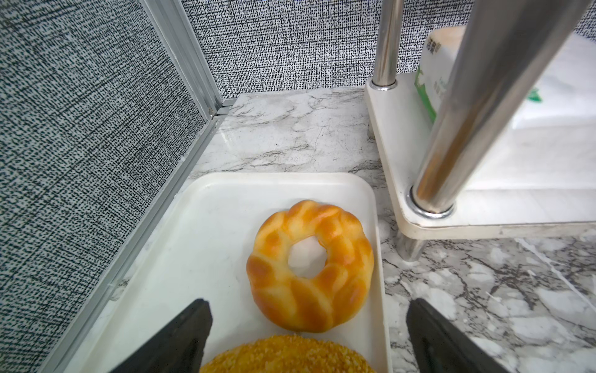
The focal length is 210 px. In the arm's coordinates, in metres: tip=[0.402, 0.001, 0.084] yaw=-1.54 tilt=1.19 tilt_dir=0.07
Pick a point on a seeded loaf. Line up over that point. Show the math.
Seeded loaf: pixel (286, 356)
Spot straight below the gripper: (313, 331)
Gap right in the image ≈ -0.015 m
Gap up in the image ≈ -0.014 m
Image right, in the arm's axes = (cos(yaw), sin(yaw)) = (cos(-1.54), sin(-1.54)) = (0.031, -1.000)
Image up, in the arm's axes = (-sin(yaw), cos(yaw)) = (1.000, 0.031)
Move = gap right · image right + gap up · image up = -0.015 · (0.031, -1.000) + (-0.014) · (1.000, 0.031) = (-0.014, 0.015) m
Goal = tip + move = (0.402, 0.001) + (-0.014, 0.015) = (0.388, 0.016) m
Length of the move = √((-0.014)² + 0.015²) = 0.021 m
Lined up to begin with (within 0.02 m)? 0.021 ≥ 0.02, so no
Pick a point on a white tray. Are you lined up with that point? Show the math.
White tray: pixel (225, 225)
Spot straight below the gripper: (313, 331)
Gap right in the image ≈ -0.093 m
Gap up in the image ≈ 0.095 m
Image right, in the arm's axes = (cos(yaw), sin(yaw)) = (cos(-1.54), sin(-1.54)) = (0.031, -1.000)
Image up, in the arm's axes = (-sin(yaw), cos(yaw)) = (1.000, 0.031)
Move = gap right · image right + gap up · image up = -0.093 · (0.031, -1.000) + 0.095 · (1.000, 0.031) = (0.092, 0.096) m
Goal = tip + move = (0.402, 0.001) + (0.092, 0.096) = (0.494, 0.097) m
Length of the move = √(0.092² + 0.096²) = 0.133 m
Lined up (within 0.02 m)? 0.133 ≥ 0.02, so no
